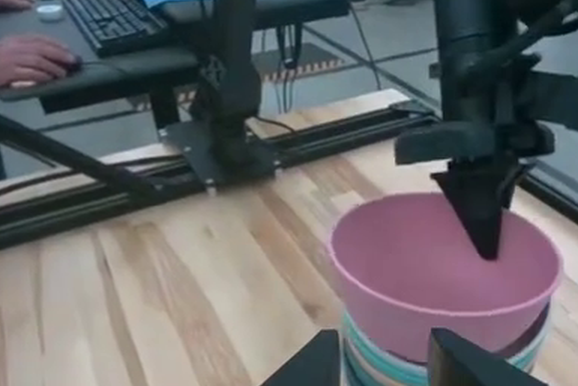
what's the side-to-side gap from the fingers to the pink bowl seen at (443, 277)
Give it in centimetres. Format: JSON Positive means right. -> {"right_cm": 7.1}
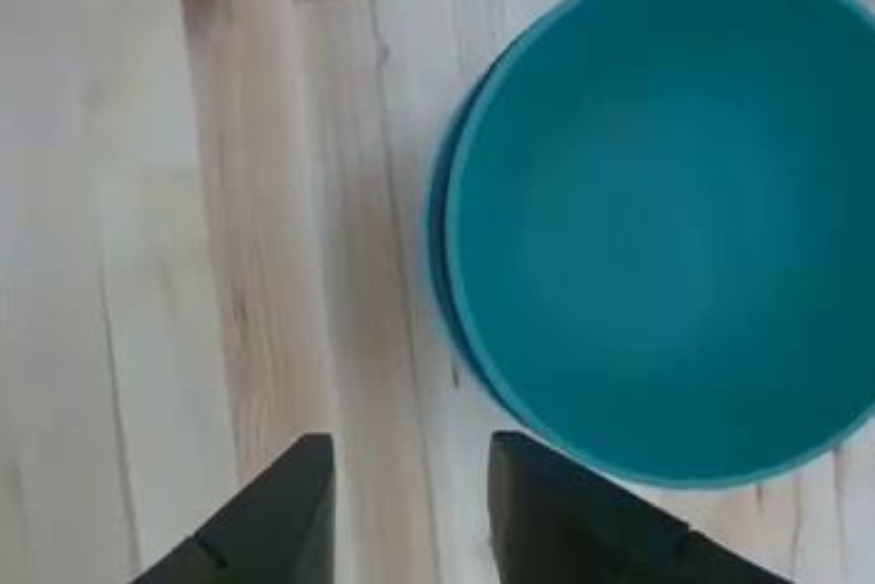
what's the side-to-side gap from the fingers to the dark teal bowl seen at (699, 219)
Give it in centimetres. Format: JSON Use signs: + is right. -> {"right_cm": 11.9}
